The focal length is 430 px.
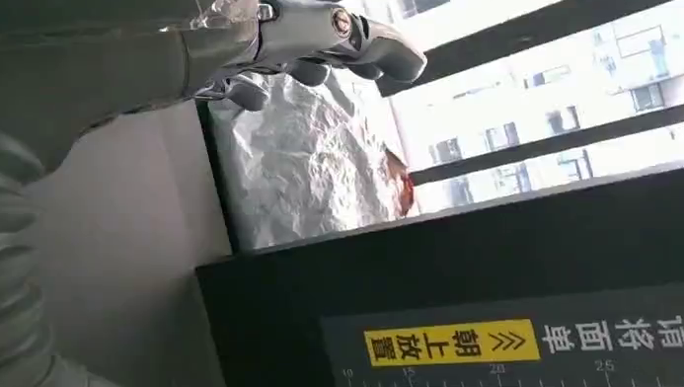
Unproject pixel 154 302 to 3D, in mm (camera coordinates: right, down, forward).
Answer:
(-125, 73, 280)

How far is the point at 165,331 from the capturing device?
0.930 ft

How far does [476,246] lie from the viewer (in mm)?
242

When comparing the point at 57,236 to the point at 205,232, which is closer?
the point at 57,236

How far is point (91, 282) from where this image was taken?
0.24 m

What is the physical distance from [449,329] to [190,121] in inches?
10.02

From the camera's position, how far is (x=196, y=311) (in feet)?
1.03

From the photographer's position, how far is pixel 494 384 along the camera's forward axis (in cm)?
24.4

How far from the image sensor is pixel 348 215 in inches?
17.92

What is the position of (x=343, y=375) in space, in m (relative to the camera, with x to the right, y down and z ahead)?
(0.001, 0.118, 0.280)

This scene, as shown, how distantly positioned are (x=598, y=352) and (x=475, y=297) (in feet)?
0.20

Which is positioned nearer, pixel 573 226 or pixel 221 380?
pixel 573 226

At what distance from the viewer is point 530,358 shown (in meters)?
0.24

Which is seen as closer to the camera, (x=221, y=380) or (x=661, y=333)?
(x=661, y=333)

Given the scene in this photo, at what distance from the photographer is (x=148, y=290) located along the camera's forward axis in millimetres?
277

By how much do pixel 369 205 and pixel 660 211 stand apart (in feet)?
1.05

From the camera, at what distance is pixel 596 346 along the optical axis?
22.4 cm

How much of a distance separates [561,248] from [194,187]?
26.0 cm

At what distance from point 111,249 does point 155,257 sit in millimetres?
35

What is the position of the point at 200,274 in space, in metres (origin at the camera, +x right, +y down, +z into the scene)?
(-0.108, 0.062, 0.321)

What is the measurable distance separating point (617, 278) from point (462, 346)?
3.39 inches
